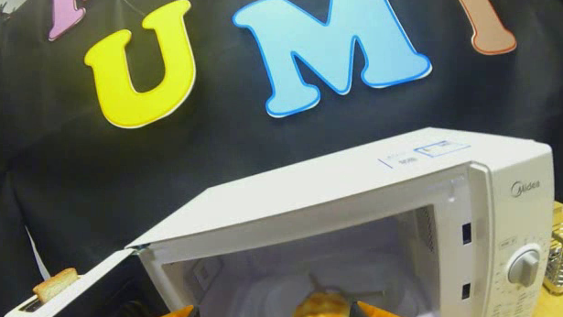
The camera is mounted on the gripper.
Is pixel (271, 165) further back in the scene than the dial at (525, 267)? Yes.
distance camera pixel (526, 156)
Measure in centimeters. Somewhere near 16.5 cm.
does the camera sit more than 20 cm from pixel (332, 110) Yes.
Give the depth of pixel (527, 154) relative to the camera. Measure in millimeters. Close to 166 mm.
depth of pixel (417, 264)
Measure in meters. It's roughly 0.300 m from the lens.
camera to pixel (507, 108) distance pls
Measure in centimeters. Close to 49.2 cm.
